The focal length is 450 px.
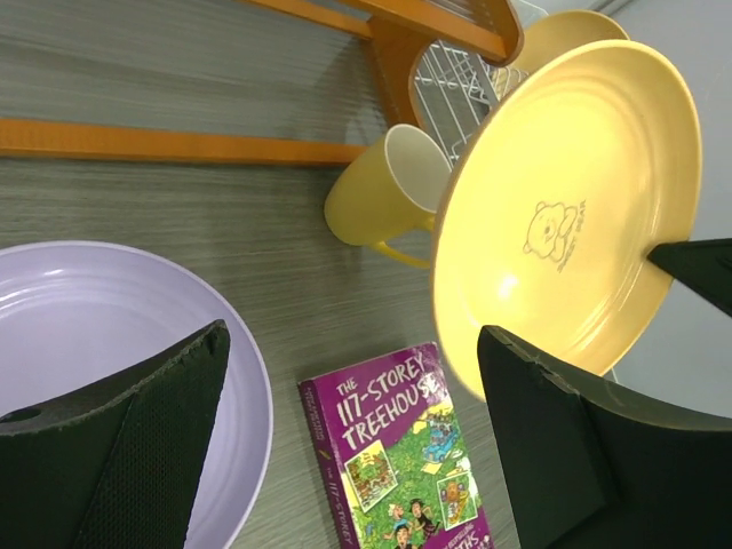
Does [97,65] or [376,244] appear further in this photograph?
[376,244]

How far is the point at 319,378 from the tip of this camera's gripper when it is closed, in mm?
195

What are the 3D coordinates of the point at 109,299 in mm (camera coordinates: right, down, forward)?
(-152, 13, 263)

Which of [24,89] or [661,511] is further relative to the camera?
[24,89]

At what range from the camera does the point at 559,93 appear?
8.29 inches

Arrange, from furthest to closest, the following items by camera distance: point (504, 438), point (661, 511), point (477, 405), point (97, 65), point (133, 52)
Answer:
point (477, 405) > point (133, 52) > point (97, 65) > point (504, 438) > point (661, 511)

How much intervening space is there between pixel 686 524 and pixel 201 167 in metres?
0.357

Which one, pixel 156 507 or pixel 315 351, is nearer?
pixel 156 507

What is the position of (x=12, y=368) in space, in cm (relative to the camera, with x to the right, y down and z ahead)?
(-18.7, 4.8, 23.4)

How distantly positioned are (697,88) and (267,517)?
0.821 m

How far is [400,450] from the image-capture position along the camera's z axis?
35.8cm

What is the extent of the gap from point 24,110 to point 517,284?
32.0 cm

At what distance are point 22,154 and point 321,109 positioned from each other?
271 millimetres

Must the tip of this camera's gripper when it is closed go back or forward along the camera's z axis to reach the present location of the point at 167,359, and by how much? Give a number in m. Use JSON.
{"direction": "back", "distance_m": 0.043}

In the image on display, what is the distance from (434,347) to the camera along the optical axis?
0.406 meters

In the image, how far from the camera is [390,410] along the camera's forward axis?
364mm

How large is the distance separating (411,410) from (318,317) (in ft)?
0.361

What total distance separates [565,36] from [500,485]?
591 millimetres

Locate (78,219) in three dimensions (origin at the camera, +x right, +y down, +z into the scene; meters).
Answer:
(-0.183, -0.037, 0.281)

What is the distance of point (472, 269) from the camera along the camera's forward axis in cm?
22.3

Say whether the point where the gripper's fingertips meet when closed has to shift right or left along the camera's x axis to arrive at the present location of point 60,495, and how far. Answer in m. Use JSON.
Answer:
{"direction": "left", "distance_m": 0.041}

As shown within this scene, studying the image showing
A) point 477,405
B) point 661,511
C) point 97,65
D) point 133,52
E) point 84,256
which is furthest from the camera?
point 477,405

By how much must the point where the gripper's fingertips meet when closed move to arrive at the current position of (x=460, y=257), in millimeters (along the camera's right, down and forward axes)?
(48, -27, 65)

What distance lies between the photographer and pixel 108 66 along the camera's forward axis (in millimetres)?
324

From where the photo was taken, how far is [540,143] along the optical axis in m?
0.222

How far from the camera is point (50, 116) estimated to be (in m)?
0.288

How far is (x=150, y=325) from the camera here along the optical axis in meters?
0.274
